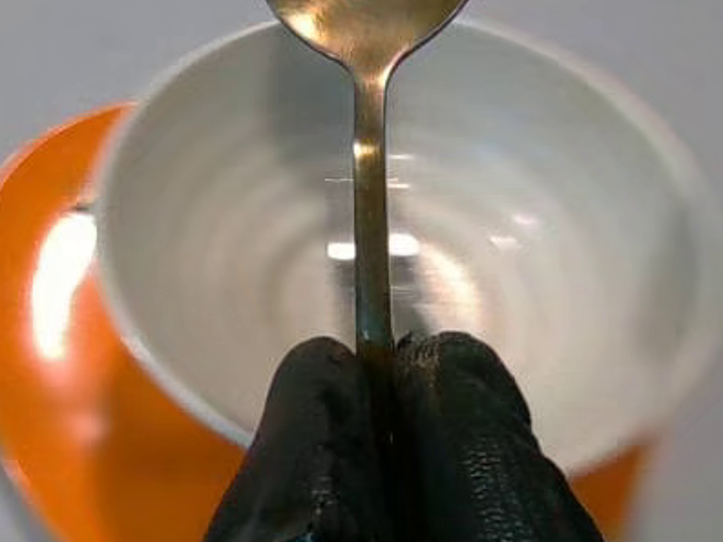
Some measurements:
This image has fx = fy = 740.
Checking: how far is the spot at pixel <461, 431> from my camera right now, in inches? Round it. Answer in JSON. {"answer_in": 3}
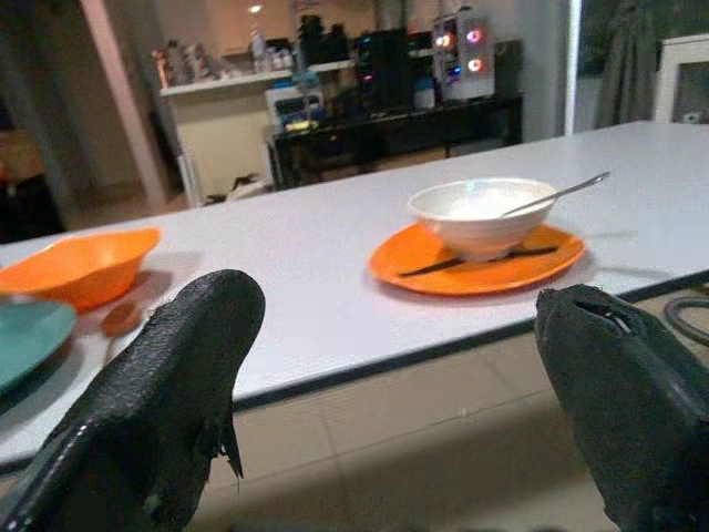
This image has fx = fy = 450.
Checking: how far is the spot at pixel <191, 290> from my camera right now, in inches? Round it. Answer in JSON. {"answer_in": 3}
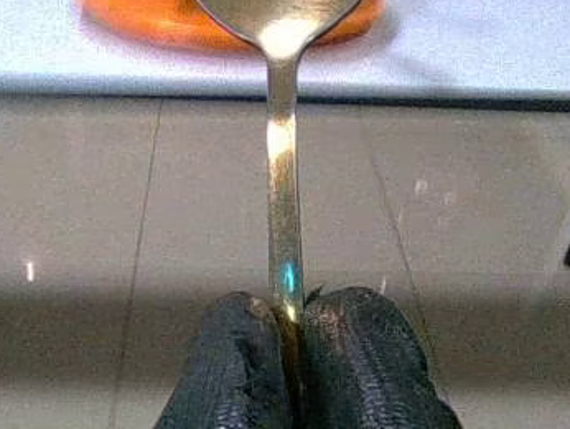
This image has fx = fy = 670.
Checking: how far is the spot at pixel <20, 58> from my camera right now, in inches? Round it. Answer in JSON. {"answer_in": 16}
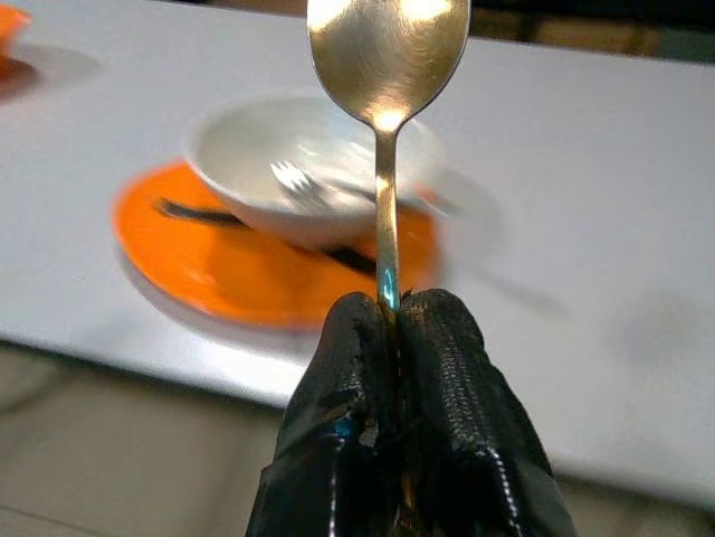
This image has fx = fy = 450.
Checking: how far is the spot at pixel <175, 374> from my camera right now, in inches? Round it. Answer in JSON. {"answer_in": 9}
